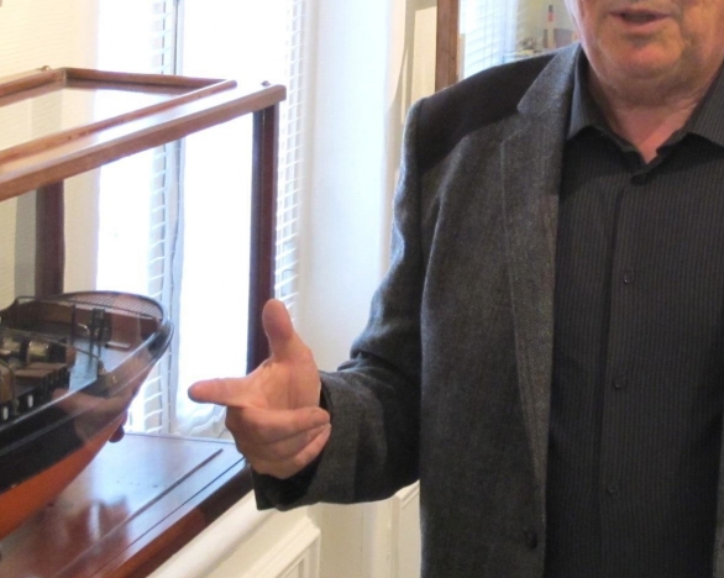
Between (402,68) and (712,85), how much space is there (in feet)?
4.51

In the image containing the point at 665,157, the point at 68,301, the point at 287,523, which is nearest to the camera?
the point at 68,301

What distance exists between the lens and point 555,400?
164 centimetres

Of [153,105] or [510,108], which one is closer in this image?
[153,105]

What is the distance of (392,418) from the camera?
69.4 inches

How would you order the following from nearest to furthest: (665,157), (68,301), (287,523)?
(68,301), (665,157), (287,523)

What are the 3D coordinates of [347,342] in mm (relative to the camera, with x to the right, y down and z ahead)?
(-28, 104, 3057)

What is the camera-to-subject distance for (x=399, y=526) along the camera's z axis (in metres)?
3.22

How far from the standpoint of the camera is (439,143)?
1.77 meters

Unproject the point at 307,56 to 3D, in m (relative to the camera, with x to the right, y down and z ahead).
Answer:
(-0.10, -0.44, 2.94)

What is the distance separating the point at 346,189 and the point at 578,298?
139 centimetres

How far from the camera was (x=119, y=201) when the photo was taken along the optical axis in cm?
136

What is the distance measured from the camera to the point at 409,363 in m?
1.79

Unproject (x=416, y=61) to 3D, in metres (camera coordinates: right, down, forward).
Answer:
(0.11, -0.44, 3.03)

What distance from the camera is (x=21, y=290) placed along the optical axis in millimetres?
1285

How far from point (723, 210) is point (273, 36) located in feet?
4.45

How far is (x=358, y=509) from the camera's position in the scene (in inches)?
122

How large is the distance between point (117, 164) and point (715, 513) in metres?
0.70

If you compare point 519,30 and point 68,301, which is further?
point 519,30

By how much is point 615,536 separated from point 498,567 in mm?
130

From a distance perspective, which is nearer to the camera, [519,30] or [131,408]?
[131,408]

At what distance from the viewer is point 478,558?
168cm

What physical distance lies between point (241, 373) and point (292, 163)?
1.37 metres
